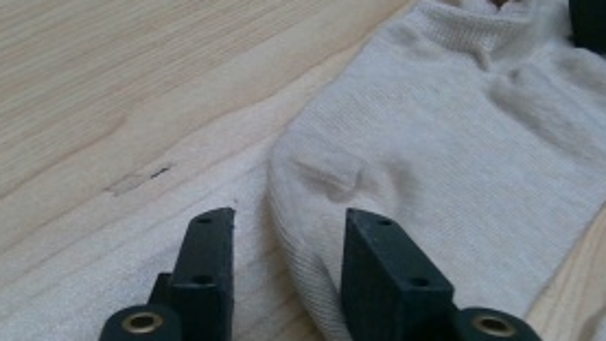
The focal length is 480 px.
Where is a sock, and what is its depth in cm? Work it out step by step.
Pixel: (467, 136)
Edge pixels: (347, 65), (559, 261)
Size in pixels = √((559 - 347)² + (261 - 65)²) = 289 px
Physical size ≈ 8.2 cm
Distance from the camera = focal length × physical size / size in pixels = 480 × 8.2 / 289 = 13.6 cm
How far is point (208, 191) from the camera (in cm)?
12.5
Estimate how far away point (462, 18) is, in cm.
15.8
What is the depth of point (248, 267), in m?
0.110
